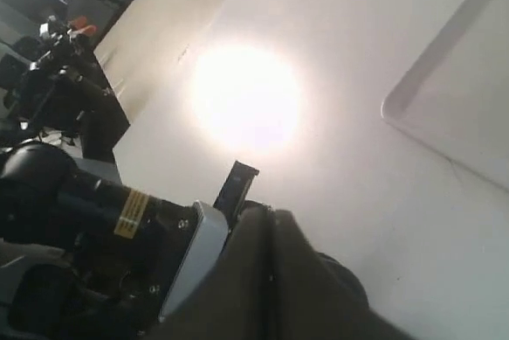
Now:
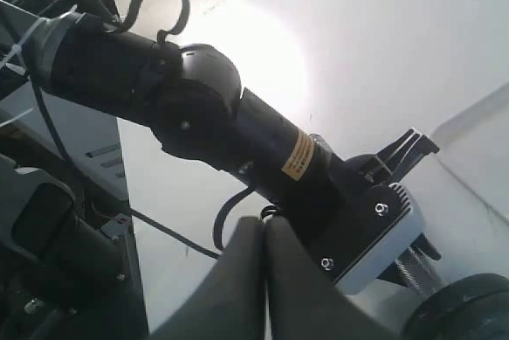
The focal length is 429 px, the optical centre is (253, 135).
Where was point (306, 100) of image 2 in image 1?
[274, 110]
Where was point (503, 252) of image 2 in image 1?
[472, 200]
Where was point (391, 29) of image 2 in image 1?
[337, 16]
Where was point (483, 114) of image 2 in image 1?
[430, 70]
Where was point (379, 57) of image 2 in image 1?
[330, 47]
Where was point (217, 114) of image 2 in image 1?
moved
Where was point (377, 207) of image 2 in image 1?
moved
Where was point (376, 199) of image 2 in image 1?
moved
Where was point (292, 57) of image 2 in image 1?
[257, 73]
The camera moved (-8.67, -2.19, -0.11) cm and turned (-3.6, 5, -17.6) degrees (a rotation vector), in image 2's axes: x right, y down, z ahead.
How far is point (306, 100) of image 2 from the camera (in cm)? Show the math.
Same point in image 1: (274, 110)
Lens distortion: small
Corrected for the turn = (274, 110) rotated by (3.6, -5, 17.6) degrees = (248, 85)
Shift in x = 248 - 306 = -58 px
Pixels from centre = 248 - 253 = -5 px
Depth = (focal length * move right - pixels from centre * move ahead) / shift = (429 * (-8.67) - (-5) * (-0.11)) / (-58) = (-3719.43 - 0.55) / (-58) = -3719.98 / (-58) = 64.1 cm
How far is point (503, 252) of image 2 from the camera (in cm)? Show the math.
Same point in image 1: (472, 200)
Lens distortion: small
Corrected for the turn = (472, 200) rotated by (3.6, -5, 17.6) degrees = (401, 226)
Shift in x = 401 - 503 = -102 px
Pixels from centre = 401 - 253 = 148 px
Depth = (focal length * move right - pixels from centre * move ahead) / shift = (429 * (-8.67) - 148 * (-0.11)) / (-102) = (-3719.43 - (-16.28)) / (-102) = -3703.15 / (-102) = 36.3 cm
